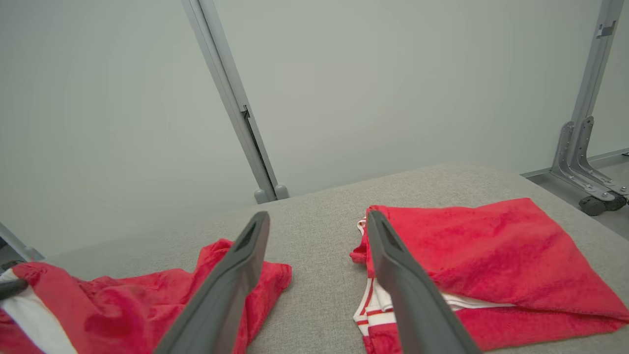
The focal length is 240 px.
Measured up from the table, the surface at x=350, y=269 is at 0.000 m.
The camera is 0.206 m above the table.
